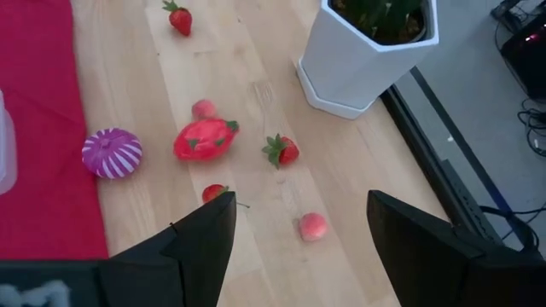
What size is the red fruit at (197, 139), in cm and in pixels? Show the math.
Real size ≈ 6.2 cm
Opposite edges: (176, 139), (233, 139)
Size in the image = 233 - 176 = 57 px
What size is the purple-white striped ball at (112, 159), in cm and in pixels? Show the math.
Real size ≈ 5.2 cm
Opposite edges: (112, 128), (112, 178)
Size in the image = 178 - 128 = 50 px
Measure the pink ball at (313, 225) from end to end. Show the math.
Real size ≈ 3.0 cm
Opposite edges: (313, 212), (313, 240)
Size in the image = 240 - 212 = 28 px
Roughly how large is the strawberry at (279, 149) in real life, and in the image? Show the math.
Real size ≈ 3.8 cm
Opposite edges: (271, 137), (290, 163)
Size in the image = √((290 - 271)² + (163 - 137)²) = 32 px
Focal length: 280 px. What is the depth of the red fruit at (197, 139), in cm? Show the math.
Depth = focal length × real size / size in the image = 280 × 6.2 / 57 = 30.5 cm
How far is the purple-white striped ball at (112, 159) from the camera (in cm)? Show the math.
Depth = focal length × real size / size in the image = 280 × 5.2 / 50 = 29.1 cm
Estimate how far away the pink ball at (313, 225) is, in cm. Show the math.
Depth = focal length × real size / size in the image = 280 × 3.0 / 28 = 30.0 cm
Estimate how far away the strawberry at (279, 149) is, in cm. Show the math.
Depth = focal length × real size / size in the image = 280 × 3.8 / 32 = 33.2 cm
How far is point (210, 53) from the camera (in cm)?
39.7
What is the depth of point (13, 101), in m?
0.308
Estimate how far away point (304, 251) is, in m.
0.310
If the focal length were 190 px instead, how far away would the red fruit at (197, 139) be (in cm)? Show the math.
Depth = focal length × real size / size in the image = 190 × 6.2 / 57 = 20.7 cm
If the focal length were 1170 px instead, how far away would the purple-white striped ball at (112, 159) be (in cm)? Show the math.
Depth = focal length × real size / size in the image = 1170 × 5.2 / 50 = 121.7 cm
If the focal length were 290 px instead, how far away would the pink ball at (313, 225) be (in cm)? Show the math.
Depth = focal length × real size / size in the image = 290 × 3.0 / 28 = 31.1 cm
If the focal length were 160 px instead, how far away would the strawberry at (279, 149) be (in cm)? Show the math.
Depth = focal length × real size / size in the image = 160 × 3.8 / 32 = 19.0 cm
